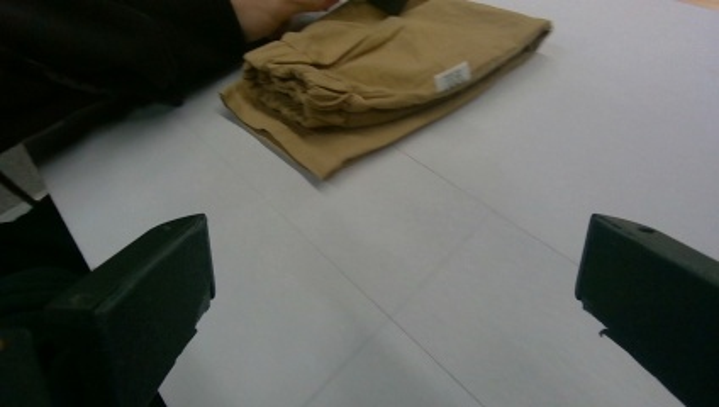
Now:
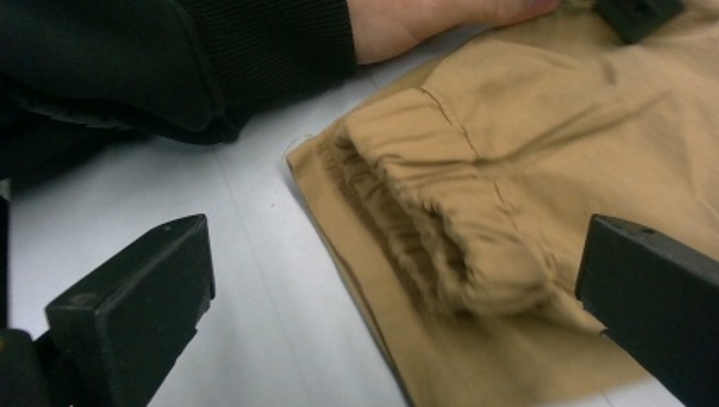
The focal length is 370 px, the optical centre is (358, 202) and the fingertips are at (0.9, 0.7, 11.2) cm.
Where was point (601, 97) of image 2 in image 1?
[370, 32]
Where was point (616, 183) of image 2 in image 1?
[384, 64]
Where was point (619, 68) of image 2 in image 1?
[384, 24]
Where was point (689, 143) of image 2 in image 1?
[417, 46]
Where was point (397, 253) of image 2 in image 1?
[285, 112]
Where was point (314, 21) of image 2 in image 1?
[218, 20]
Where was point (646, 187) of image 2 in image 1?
[398, 64]
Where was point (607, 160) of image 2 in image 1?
[380, 57]
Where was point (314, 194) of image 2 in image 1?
[238, 109]
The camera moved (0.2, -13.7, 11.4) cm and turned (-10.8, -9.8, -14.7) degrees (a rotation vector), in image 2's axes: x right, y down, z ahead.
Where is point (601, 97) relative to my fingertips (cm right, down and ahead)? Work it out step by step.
In image 1: (370, 32)
Lens distortion: small
Without the rotation = (370, 32) rotated by (10.8, 9.8, 14.7) degrees = (499, -50)
Disparity in y = -50 - 97 = -147 px
Pixels from centre = -50 - 202 = -252 px
Depth = (focal length · move down - pixels from centre · move ahead) / disparity = (370 · (-13.7) - (-252) · 11.4) / (-147) = (-5069 - (-2872.8)) / (-147) = -2196.2 / (-147) = 14.9 cm
Right of the camera = (x - centre x) · depth / focal length = (601 - 358) · 14.9 / 370 = 9.8 cm
Down from the camera = (y - centre y) · depth / focal length = (97 - 202) · 14.9 / 370 = -4.2 cm
Offset = (right, down, depth) - fingertips = (9.8, -4.2, 14.9) - (0.9, 0.7, 11.2) = (8.9, -4.9, 3.7) cm
Between the fingers? no
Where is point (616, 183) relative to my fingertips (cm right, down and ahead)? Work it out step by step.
In image 1: (384, 64)
Lens distortion: small
Without the rotation = (384, 64) rotated by (10.8, 9.8, 14.7) degrees = (503, -7)
Disparity in y = -7 - 183 = -190 px
Pixels from centre = -7 - 202 = -209 px
Depth = (focal length · move down - pixels from centre · move ahead) / disparity = (370 · (-13.7) - (-209) · 11.4) / (-190) = (-5069 - (-2382.6)) / (-190) = -2686.4 / (-190) = 14.1 cm
Right of the camera = (x - centre x) · depth / focal length = (616 - 358) · 14.1 / 370 = 9.8 cm
Down from the camera = (y - centre y) · depth / focal length = (183 - 202) · 14.1 / 370 = -0.7 cm
Offset = (right, down, depth) - fingertips = (9.8, -0.7, 14.1) - (0.9, 0.7, 11.2) = (8.9, -1.4, 2.9) cm
Between the fingers? no
